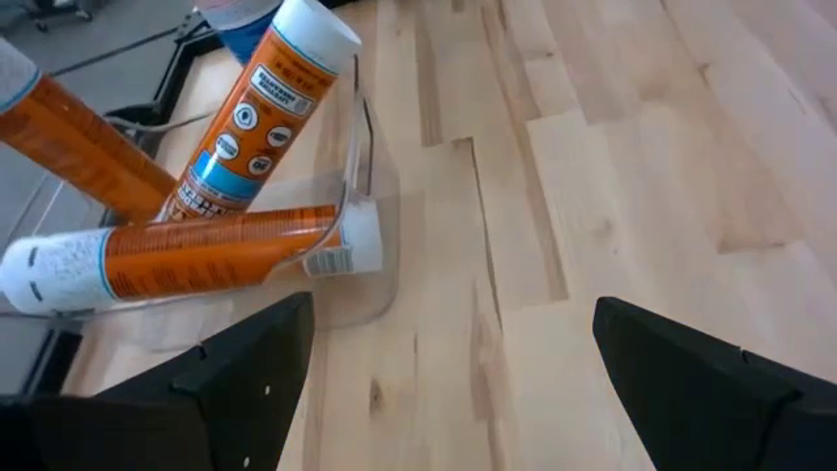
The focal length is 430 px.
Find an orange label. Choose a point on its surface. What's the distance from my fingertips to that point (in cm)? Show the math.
Where the fingertips would meet: at (461, 313), depth ≈ 11.0 cm
Orange label: at (199, 255), depth ≈ 25.5 cm
Forward = object depth - fingertip depth = 25.5 - 11.0 = 14.5 cm
Right of the fingertips ≈ -14.5 cm
Down from the fingertips ≈ -0.9 cm
Total distance = sqrt(forward^2 + right^2 + down^2) = sqrt(14.5^2 + (-14.5)^2 + (-0.9)^2) = 20.5 cm
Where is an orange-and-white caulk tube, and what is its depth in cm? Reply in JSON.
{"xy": [309, 45], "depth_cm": 24.2}
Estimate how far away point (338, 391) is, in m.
0.288
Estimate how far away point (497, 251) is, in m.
0.309
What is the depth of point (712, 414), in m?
0.071
